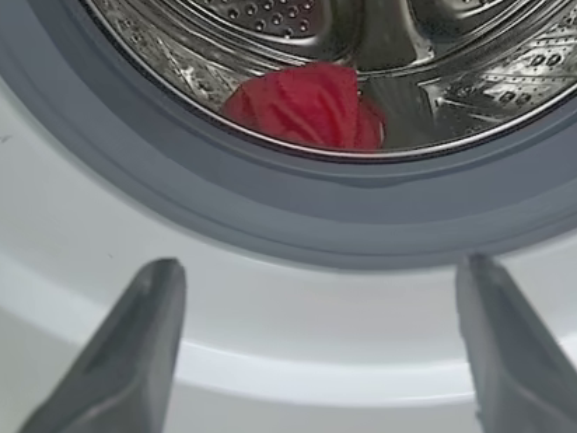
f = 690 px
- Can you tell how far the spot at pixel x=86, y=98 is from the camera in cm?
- Roughly 29.0 centimeters
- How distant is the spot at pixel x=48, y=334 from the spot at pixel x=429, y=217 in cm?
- Roughly 19.3 centimeters
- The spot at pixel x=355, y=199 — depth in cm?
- Roughly 34.7 centimeters
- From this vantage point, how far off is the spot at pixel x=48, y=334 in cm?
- Roughly 34.5 centimeters
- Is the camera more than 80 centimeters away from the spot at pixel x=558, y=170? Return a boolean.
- False
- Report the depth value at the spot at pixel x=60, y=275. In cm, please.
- Roughly 34.8 centimeters
